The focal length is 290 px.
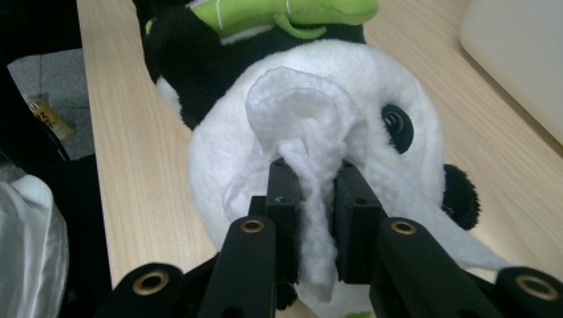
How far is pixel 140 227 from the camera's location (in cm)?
20.1

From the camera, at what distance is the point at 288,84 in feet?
0.314

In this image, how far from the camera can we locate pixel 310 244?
0.267ft

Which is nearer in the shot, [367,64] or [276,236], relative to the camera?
[276,236]

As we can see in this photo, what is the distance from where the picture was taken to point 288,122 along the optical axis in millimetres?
96

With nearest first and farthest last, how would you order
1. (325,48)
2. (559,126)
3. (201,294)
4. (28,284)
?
(201,294), (325,48), (559,126), (28,284)

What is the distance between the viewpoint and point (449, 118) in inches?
9.27

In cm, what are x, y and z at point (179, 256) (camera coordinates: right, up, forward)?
(-6.6, -6.4, 18.9)

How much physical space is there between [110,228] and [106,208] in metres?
0.017

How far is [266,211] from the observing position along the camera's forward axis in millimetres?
75

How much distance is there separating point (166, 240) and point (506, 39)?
0.295 meters

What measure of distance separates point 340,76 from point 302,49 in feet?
0.088

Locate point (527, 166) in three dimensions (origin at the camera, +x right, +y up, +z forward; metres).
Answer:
(0.180, -0.005, 0.208)

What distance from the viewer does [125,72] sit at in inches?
11.45

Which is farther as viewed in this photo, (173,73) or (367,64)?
(173,73)

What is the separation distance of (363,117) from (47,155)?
0.570 metres

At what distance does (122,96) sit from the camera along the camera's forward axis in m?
0.272

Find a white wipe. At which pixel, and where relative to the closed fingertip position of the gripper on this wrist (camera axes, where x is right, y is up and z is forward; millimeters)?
(302, 126), offset (-2, 19, -17)
